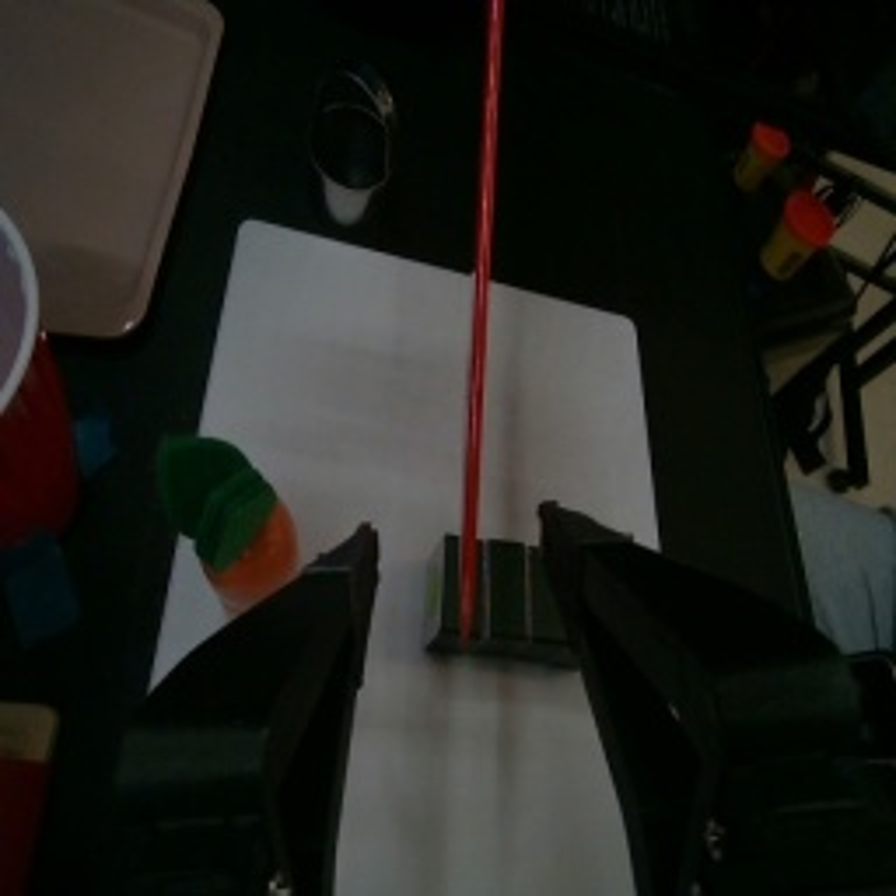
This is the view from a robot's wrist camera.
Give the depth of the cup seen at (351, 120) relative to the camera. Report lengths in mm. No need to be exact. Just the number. 350
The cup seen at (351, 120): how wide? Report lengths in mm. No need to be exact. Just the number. 52
